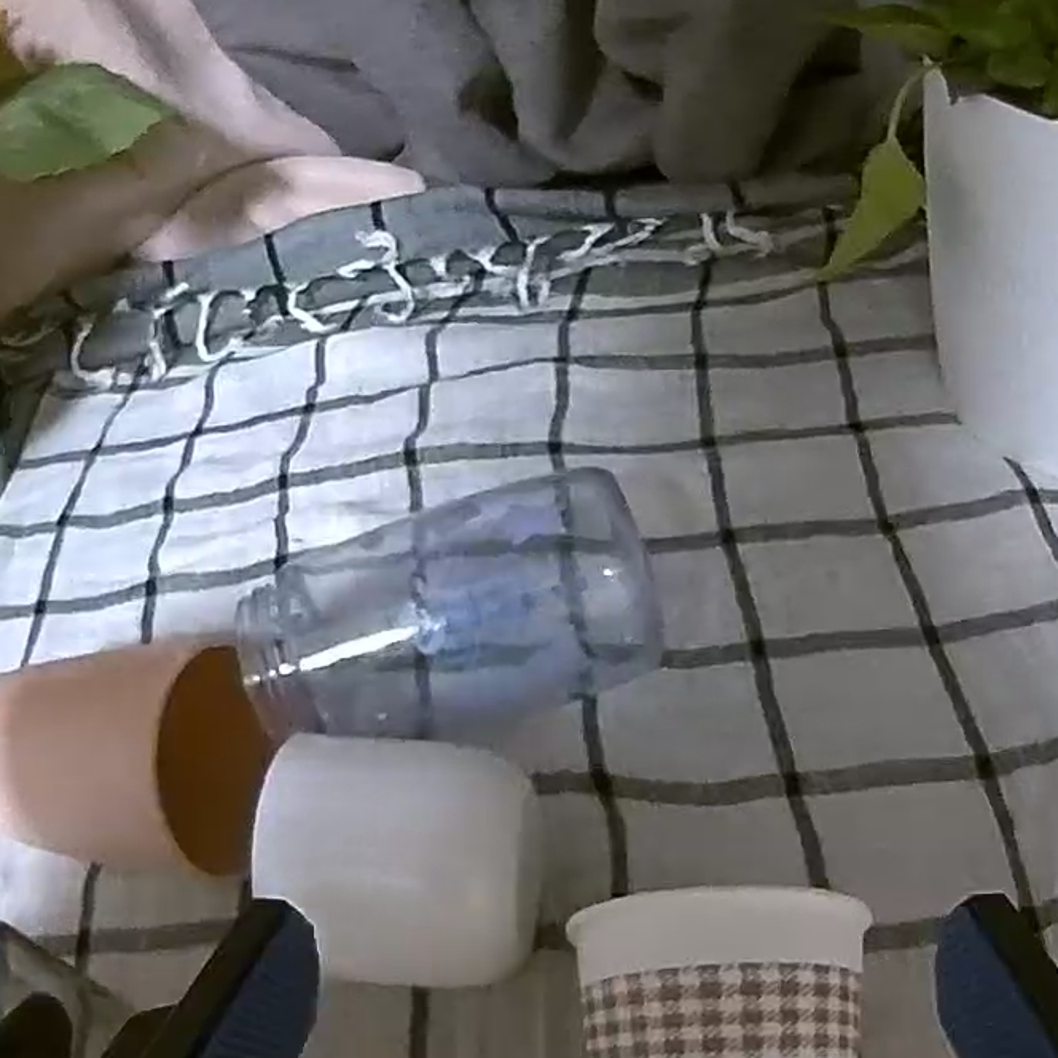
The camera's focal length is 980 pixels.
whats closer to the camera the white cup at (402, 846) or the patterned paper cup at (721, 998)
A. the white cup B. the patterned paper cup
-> B
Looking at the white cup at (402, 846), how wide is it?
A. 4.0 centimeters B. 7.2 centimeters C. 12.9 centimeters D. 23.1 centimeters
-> B
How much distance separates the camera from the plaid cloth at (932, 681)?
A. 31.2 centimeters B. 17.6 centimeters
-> A
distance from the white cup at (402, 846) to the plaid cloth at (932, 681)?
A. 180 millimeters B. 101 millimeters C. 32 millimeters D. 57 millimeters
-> A
